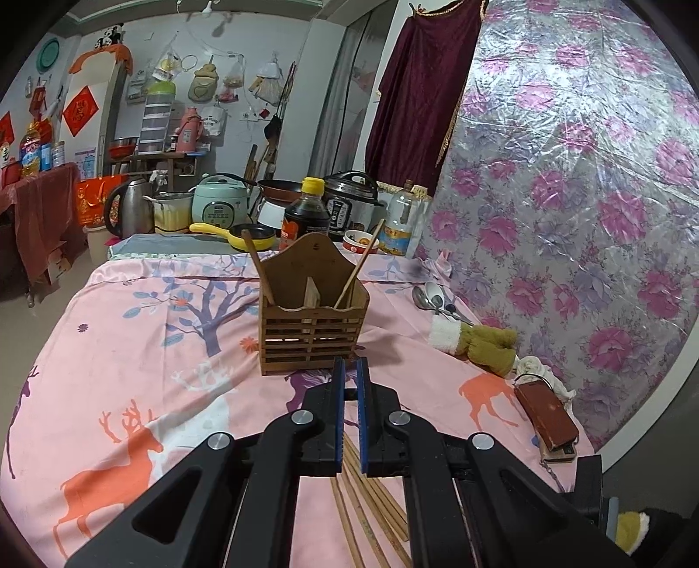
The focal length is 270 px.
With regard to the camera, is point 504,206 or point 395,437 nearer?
point 395,437

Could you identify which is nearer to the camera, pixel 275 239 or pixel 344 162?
pixel 275 239

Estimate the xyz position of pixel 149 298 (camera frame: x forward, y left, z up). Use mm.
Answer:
(433, 409, -1)

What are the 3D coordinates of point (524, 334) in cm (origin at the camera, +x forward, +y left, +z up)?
(58.0, -44.3, -9.4)

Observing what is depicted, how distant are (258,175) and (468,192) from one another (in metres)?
2.03

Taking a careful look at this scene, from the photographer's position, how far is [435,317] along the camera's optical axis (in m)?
0.53

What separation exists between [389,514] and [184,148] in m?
2.28

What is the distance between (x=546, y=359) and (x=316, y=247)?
0.58m

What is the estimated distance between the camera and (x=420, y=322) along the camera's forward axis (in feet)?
1.94

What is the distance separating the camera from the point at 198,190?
2.601 feet

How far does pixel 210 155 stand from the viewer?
1.91 meters

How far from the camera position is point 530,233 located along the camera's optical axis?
1.772 feet

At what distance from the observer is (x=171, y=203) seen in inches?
29.41

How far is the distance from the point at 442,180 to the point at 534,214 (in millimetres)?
346

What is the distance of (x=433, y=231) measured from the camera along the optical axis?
2.829ft

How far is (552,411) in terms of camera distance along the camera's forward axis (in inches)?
13.77

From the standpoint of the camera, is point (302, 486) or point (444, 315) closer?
point (302, 486)

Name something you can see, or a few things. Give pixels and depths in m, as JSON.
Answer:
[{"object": "olive plush toy", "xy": [485, 345], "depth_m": 0.466}, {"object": "flowered wall covering", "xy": [568, 197], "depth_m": 0.423}, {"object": "slatted wooden utensil holder", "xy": [313, 315], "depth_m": 0.351}, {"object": "red-brown case", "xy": [546, 420], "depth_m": 0.335}, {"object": "pink deer-print cloth", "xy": [153, 350], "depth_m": 0.335}, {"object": "soy sauce bottle", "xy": [306, 214], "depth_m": 0.381}]
